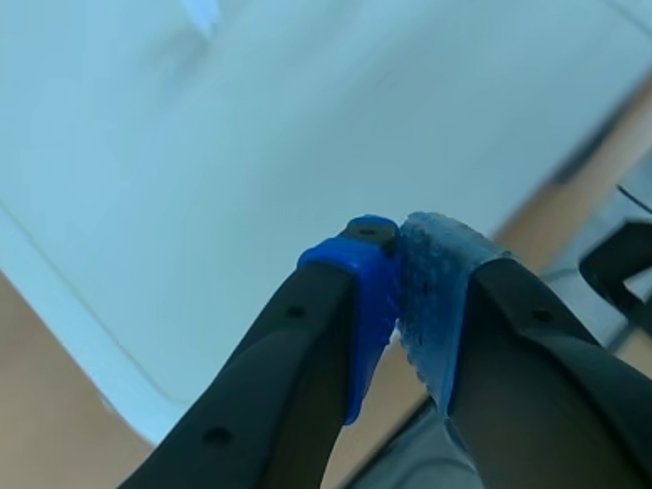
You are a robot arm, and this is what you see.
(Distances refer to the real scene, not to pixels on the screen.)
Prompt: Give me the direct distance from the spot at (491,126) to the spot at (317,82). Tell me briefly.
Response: Roughly 79 millimeters in a straight line.

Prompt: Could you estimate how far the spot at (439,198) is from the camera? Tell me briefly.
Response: That's 273 millimeters.

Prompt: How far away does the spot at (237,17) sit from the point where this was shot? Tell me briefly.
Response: I'd estimate 305 millimeters.

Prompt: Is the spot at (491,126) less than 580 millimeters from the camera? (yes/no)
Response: yes

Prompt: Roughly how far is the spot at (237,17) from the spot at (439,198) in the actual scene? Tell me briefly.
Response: I get 128 millimeters.

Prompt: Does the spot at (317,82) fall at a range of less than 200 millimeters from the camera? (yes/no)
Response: no

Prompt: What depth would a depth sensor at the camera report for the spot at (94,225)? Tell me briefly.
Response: 303 millimeters from the camera.

